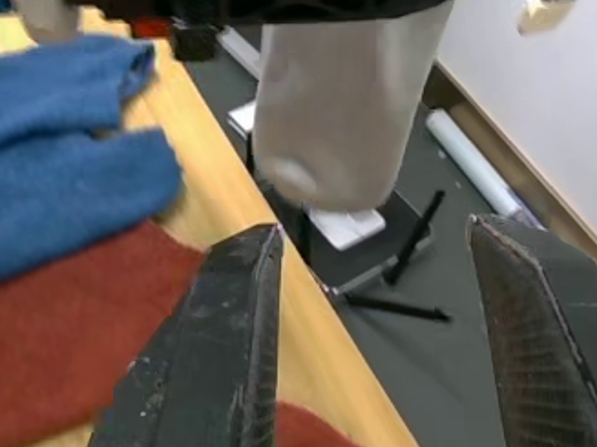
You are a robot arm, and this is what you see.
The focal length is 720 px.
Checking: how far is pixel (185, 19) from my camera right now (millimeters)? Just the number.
175
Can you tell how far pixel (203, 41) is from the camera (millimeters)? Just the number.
182
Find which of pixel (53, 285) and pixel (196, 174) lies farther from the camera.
pixel (196, 174)
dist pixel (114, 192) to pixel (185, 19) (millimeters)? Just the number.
198
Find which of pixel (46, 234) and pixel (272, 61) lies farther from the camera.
pixel (46, 234)
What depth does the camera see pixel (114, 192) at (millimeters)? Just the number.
360
